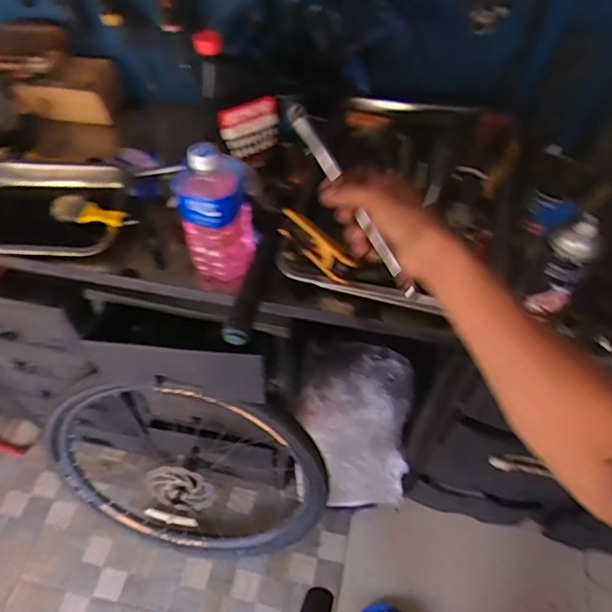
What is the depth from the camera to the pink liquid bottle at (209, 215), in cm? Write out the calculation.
Edge pixels: (202, 142), (229, 290)
Physical size parallel to the image plane ≈ 20.6 cm
Size in pixels = √((229 - 202)² + (290 - 142)²) = 150 px
Focal length ≈ 530 px
Distance = focal length · physical size / size in pixels = 530 · 20.6 / 150 = 72.8 cm
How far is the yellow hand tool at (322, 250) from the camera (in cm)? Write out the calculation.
Edge pixels: (283, 208), (353, 268)
Physical size parallel to the image plane ≈ 12.1 cm
Size in pixels = √((353 - 283)² + (268 - 208)²) = 92 px
Distance = focal length · physical size / size in pixels = 530 · 12.1 / 92 = 69.7 cm
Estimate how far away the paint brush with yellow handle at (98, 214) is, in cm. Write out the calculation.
Edge pixels: (49, 210), (137, 221)
Physical size parallel to the image plane ≈ 13.8 cm
Size in pixels = √((137 - 49)² + (221 - 210)²) = 89 px
Distance = focal length · physical size / size in pixels = 530 · 13.8 / 89 = 82.2 cm
